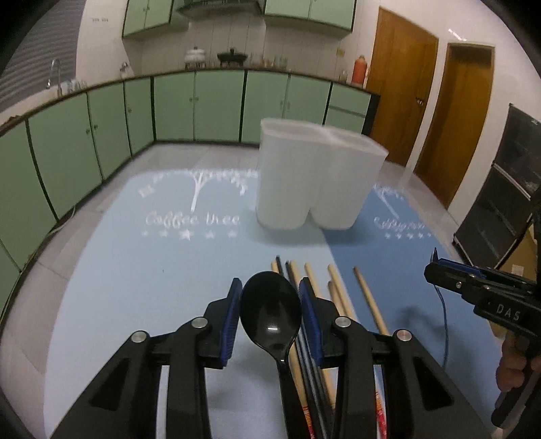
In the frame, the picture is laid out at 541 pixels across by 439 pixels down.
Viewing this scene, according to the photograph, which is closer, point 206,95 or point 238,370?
point 238,370

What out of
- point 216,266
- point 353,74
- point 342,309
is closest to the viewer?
point 342,309

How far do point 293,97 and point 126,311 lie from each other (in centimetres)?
186.0

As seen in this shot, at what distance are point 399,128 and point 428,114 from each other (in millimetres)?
498

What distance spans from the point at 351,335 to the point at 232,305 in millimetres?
58

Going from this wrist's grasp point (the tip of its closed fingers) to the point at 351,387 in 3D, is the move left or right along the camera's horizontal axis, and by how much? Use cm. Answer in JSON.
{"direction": "right", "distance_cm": 2.5}

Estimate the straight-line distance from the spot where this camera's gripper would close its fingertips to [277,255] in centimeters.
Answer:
10.3

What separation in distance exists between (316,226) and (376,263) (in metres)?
0.095

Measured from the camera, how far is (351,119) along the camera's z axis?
158.7cm

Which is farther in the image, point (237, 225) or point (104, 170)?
point (104, 170)

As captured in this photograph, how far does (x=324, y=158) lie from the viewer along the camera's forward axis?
203 millimetres

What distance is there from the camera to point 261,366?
14.0 cm

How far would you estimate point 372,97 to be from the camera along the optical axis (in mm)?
1403

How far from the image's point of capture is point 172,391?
4.3cm

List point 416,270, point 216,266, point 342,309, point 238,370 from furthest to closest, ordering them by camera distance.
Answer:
point 416,270, point 216,266, point 342,309, point 238,370

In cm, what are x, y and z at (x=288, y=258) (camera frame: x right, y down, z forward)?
(2.0, 3.3, 23.1)

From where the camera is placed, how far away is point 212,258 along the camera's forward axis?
218mm

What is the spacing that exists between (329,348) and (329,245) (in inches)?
7.67

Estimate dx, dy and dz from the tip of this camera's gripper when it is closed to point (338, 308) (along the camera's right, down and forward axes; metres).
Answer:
(0.067, 0.043, 0.055)

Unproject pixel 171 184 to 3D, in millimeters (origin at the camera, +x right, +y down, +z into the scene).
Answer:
(-165, -75, 313)

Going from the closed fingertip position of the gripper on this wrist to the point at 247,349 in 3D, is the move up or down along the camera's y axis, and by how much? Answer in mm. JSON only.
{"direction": "down", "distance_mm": 65}

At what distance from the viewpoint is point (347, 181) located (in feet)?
0.744

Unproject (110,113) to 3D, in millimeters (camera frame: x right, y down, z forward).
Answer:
(-1196, -868, 1012)

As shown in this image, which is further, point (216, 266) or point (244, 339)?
point (216, 266)

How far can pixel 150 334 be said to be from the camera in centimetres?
14.3

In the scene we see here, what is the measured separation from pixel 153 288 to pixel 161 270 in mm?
24

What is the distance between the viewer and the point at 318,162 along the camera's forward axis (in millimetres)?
206
